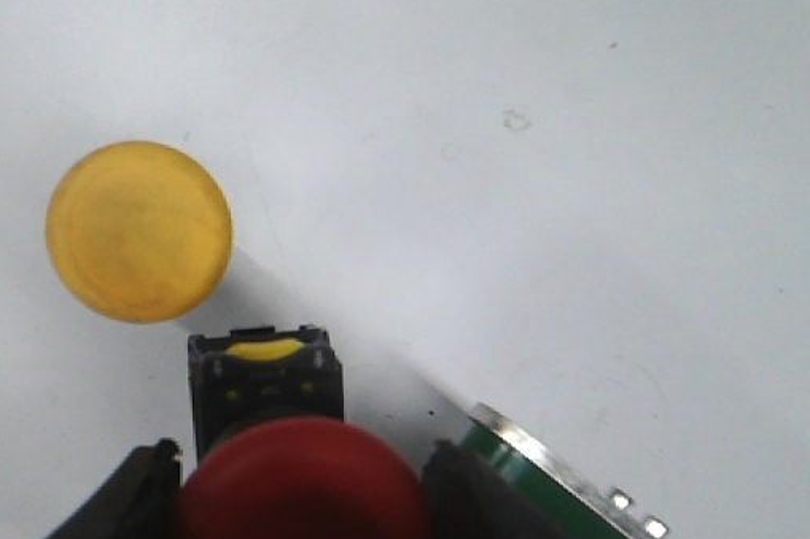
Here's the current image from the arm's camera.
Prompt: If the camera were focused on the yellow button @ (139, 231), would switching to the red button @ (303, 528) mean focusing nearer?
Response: yes

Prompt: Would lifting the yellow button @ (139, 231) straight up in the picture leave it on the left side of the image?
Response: yes

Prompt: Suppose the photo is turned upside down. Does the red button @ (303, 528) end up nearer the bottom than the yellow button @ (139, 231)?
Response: no

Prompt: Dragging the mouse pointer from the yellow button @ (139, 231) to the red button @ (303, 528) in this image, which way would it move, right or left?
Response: right

